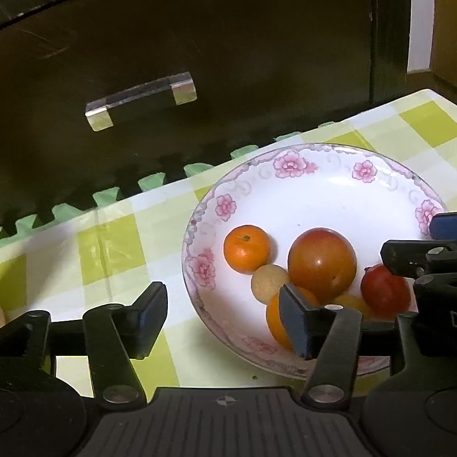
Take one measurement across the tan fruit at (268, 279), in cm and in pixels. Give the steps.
Actual size ≈ 2.4 cm
Endpoints: (253, 294), (281, 268)
Size in the image = √((281 - 253)² + (294 - 268)²) = 38 px
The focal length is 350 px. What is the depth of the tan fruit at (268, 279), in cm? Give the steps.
Depth = focal length × actual size / size in the image = 350 × 2.4 / 38 = 22.1 cm
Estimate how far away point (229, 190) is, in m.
0.265
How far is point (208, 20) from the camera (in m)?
0.249
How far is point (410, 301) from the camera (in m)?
0.188
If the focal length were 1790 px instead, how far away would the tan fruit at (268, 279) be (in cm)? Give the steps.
Depth = focal length × actual size / size in the image = 1790 × 2.4 / 38 = 113.1 cm
